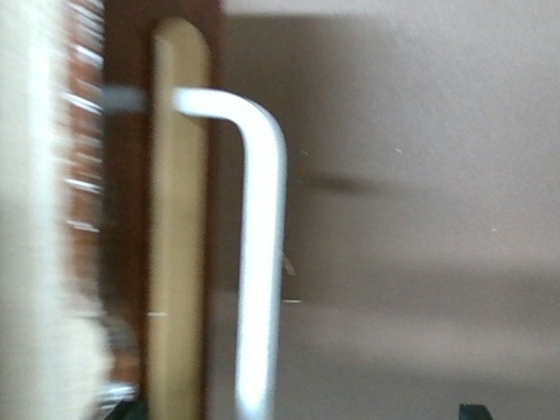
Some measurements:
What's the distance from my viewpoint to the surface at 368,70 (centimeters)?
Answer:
29.4 centimeters.
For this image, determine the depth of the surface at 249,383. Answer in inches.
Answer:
6.3 inches.
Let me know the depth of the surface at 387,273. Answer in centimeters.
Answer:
30.5 centimeters.
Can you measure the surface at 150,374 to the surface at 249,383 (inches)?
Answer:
1.2 inches.
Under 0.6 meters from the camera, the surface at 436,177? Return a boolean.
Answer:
True
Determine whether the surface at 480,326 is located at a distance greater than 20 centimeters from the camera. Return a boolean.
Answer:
True
